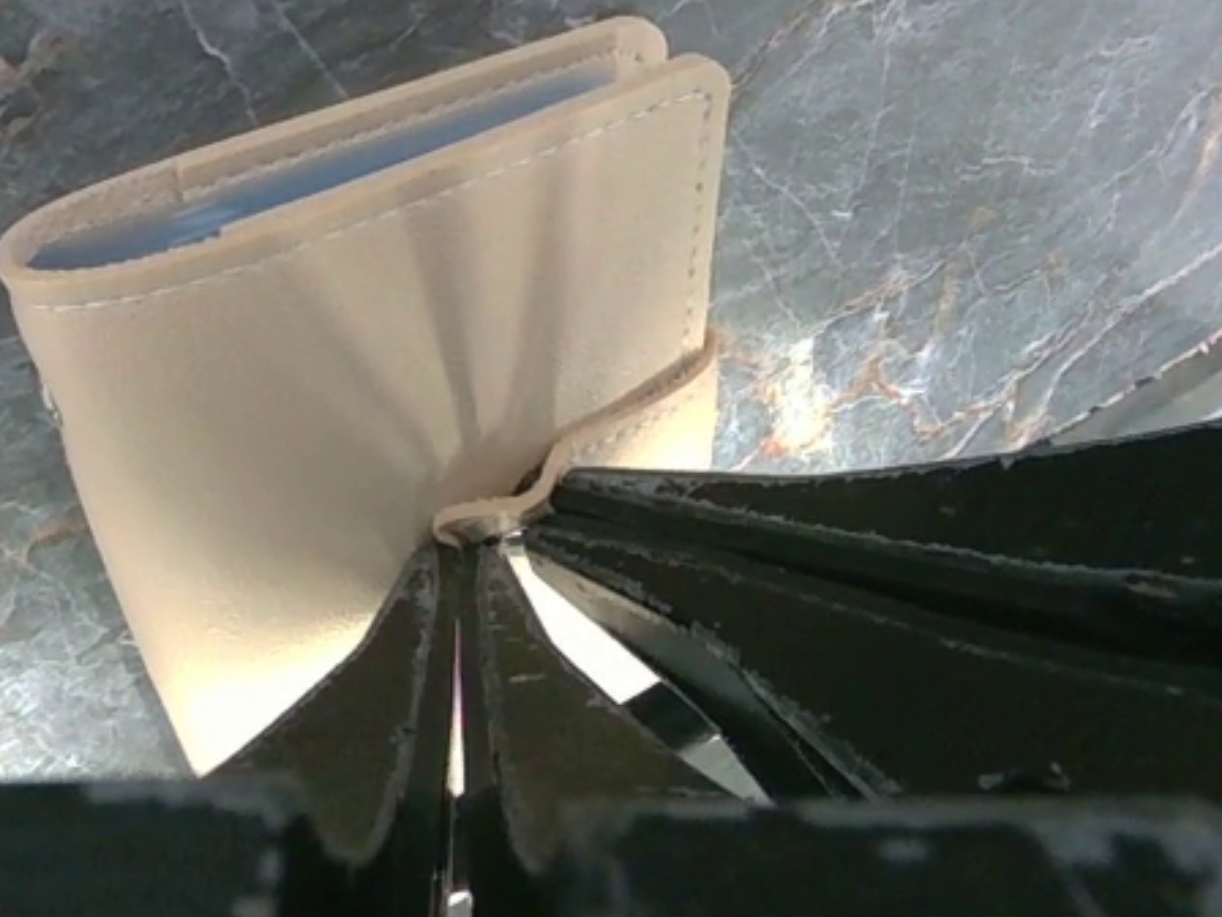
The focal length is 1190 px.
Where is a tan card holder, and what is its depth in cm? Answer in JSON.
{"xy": [364, 301], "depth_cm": 11.7}
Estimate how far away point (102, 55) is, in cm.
10.6
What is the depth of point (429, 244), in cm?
11.7
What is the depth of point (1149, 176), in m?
0.21
